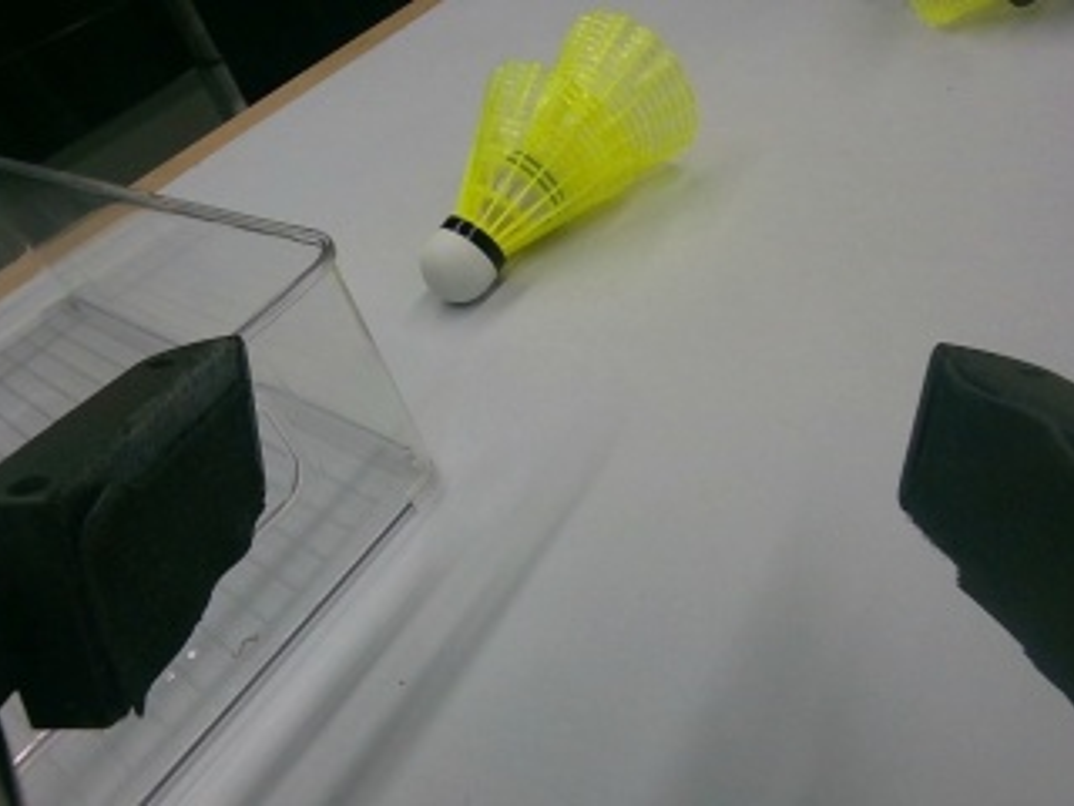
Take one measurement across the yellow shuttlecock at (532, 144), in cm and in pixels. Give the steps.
Physical span: about 5.7 cm
Endpoints: (490, 85), (582, 214)
Apparent span = sqrt((582 - 490)^2 + (214 - 85)^2) = 158 px
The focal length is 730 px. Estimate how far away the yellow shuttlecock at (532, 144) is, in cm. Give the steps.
Depth = focal length * physical span / apparent span = 730 * 5.7 / 158 = 26.3 cm
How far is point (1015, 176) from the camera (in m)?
0.24
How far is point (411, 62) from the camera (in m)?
0.48
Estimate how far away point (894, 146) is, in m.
0.27
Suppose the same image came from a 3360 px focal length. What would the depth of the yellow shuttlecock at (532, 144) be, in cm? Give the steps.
Depth = focal length * physical span / apparent span = 3360 * 5.7 / 158 = 121.2 cm
